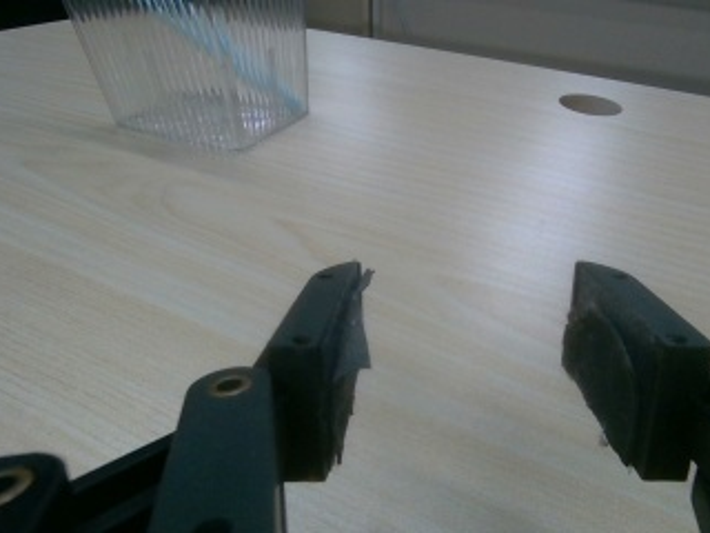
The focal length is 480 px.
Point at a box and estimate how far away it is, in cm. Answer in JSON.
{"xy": [191, 67], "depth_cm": 25.2}
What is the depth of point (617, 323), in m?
0.08
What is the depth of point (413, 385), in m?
0.16
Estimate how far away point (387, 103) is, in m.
0.36
